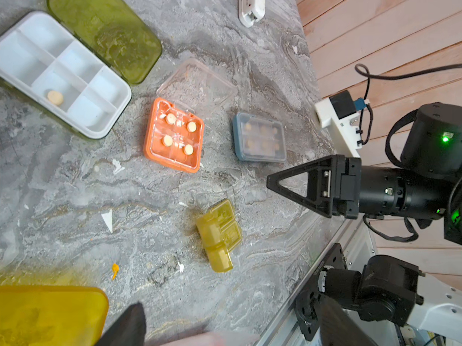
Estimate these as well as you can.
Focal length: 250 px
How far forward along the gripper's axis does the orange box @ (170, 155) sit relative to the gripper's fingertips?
18.3 centimeters
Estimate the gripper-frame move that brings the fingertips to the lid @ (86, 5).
left by 14.2 centimeters / up by 11.3 centimeters / forward by 22.4 centimeters
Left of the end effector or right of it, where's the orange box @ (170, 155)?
left
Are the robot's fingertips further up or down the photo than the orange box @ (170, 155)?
down
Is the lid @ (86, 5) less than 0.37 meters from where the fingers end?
yes
